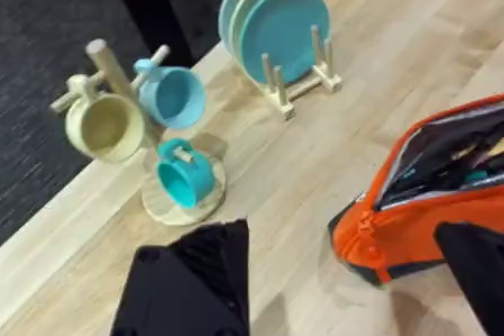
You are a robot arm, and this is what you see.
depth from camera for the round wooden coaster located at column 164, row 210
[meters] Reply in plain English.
The round wooden coaster located at column 164, row 210 appears at a camera distance of 0.464 m.
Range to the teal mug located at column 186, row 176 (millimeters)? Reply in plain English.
The range from the camera to the teal mug located at column 186, row 176 is 384 mm.
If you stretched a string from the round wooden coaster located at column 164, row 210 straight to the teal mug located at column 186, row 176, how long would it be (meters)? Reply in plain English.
The Euclidean distance from the round wooden coaster located at column 164, row 210 to the teal mug located at column 186, row 176 measures 0.094 m.
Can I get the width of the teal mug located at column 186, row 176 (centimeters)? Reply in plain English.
From the image, the width of the teal mug located at column 186, row 176 is estimated at 6.6 cm.
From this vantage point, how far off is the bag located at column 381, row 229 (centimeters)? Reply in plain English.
The z-distance from the camera to the bag located at column 381, row 229 is 32.8 cm.
